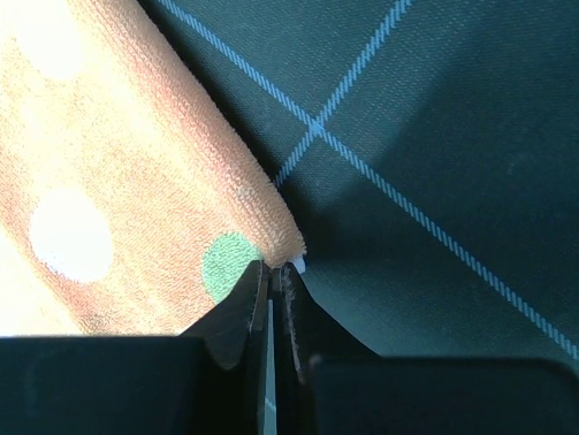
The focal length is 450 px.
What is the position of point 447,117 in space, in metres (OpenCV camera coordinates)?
(0.039, -0.025, 0.114)

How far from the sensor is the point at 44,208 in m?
0.195

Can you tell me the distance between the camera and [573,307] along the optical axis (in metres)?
0.116

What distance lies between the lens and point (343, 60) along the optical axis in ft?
0.394

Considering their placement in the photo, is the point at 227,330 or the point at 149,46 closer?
the point at 227,330

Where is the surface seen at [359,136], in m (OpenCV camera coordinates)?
(0.019, -0.023, 0.126)

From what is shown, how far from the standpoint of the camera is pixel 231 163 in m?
0.139

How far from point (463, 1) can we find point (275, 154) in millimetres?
65

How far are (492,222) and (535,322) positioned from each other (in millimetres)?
31

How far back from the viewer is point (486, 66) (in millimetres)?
105

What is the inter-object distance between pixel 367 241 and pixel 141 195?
85 millimetres

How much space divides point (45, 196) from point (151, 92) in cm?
8.5

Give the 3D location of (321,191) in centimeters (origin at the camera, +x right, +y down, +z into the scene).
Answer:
(1.0, -0.8, 13.8)

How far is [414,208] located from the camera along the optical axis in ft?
0.414

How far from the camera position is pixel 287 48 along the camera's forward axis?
126 millimetres

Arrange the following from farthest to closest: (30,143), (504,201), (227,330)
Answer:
(30,143), (504,201), (227,330)

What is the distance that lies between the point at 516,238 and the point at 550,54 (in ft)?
0.147

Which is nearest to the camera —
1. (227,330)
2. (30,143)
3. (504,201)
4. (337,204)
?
(227,330)

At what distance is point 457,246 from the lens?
0.125 metres

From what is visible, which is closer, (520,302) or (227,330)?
(227,330)

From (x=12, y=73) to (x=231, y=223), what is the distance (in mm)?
116

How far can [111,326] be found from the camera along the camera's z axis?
0.661 feet

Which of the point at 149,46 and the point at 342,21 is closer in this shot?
the point at 342,21
